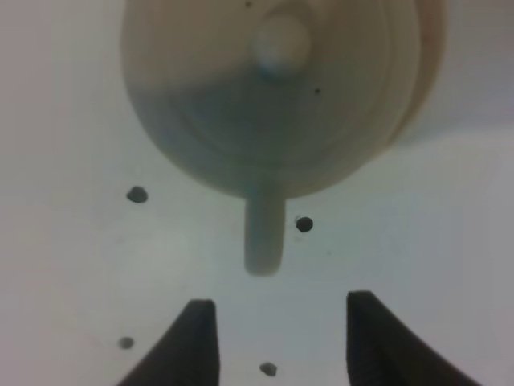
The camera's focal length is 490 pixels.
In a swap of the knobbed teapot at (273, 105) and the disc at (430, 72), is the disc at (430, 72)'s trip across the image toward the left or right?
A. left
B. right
A.
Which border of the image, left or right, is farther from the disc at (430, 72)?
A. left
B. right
A.
